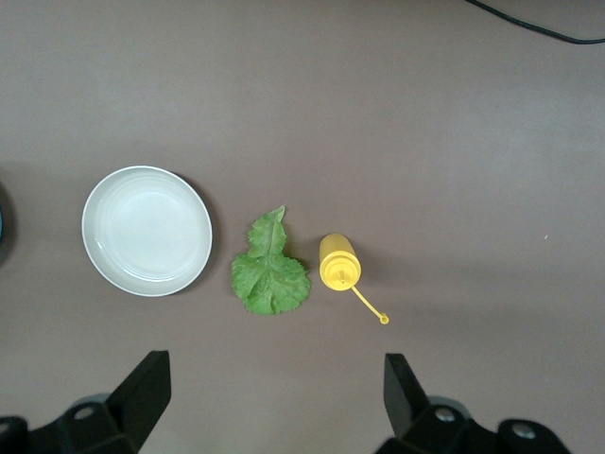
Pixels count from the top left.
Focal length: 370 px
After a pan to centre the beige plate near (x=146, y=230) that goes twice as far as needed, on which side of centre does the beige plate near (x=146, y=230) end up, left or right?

right

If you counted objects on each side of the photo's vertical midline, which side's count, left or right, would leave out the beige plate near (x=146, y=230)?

right

